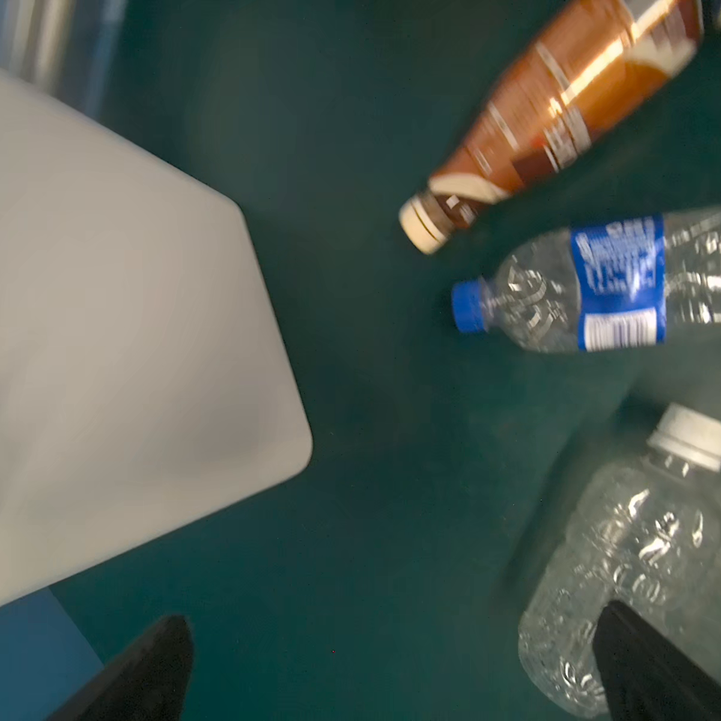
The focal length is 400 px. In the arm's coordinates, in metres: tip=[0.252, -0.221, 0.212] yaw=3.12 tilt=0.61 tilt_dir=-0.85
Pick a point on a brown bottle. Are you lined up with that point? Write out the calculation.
Brown bottle: at (611, 48)
Where the gripper would land, going straight down: (508, 456)
Gap right in the picture ~ 0.056 m
Gap up in the picture ~ 0.200 m
Picture right, in the arm's axes = (cos(yaw), sin(yaw)) = (cos(3.12), sin(3.12)) = (-1.000, 0.022)
Picture up, in the arm's axes = (-sin(yaw), cos(yaw)) = (-0.022, -1.000)
Move = gap right * picture right + gap up * picture up = 0.056 * (-1.000, 0.022) + 0.200 * (-0.022, -1.000) = (-0.060, -0.199) m
Goal = tip + move = (0.252, -0.221) + (-0.060, -0.199) = (0.192, -0.420) m
Distance to move = sqrt((-0.060)**2 + (-0.199)**2) = 0.208 m
Lined up (within 0.02 m)? 0.208 >= 0.02, so no
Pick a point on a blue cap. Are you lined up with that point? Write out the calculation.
Blue cap: at (467, 291)
Where the gripper would land, going straight down: (508, 456)
Gap right in the picture ~ -0.021 m
Gap up in the picture ~ 0.104 m
Picture right, in the arm's axes = (cos(yaw), sin(yaw)) = (cos(3.12), sin(3.12)) = (-1.000, 0.022)
Picture up, in the arm's axes = (-sin(yaw), cos(yaw)) = (-0.022, -1.000)
Move = gap right * picture right + gap up * picture up = -0.021 * (-1.000, 0.022) + 0.104 * (-0.022, -1.000) = (0.019, -0.104) m
Goal = tip + move = (0.252, -0.221) + (0.019, -0.104) = (0.271, -0.325) m
Distance to move = sqrt(0.019**2 + (-0.104)**2) = 0.106 m
Lined up (within 0.02 m)? 0.106 >= 0.02, so no
